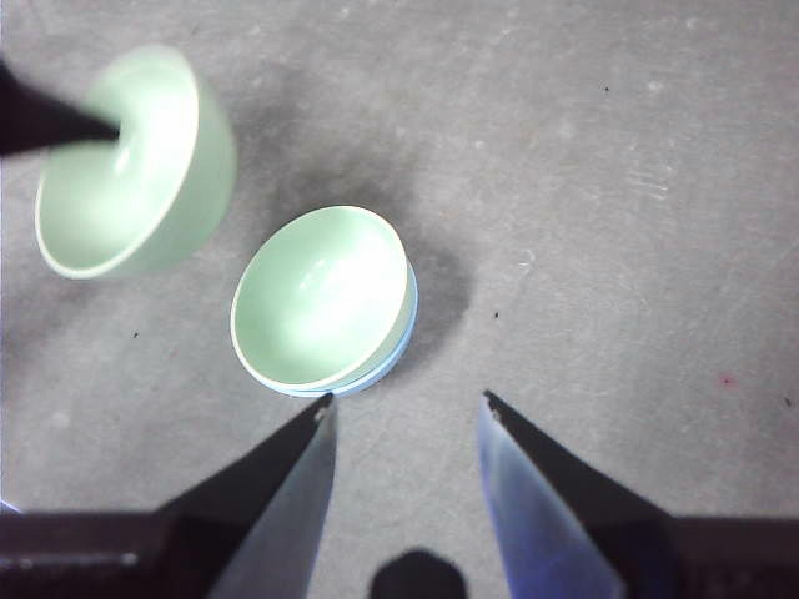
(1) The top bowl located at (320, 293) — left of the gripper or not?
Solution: Yes.
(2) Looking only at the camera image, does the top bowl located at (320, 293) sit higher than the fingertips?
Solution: Yes.
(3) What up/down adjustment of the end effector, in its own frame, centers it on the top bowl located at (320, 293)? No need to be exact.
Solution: You'd move 8cm down.
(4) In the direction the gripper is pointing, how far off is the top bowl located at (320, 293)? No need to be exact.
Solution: Around 29cm to go.
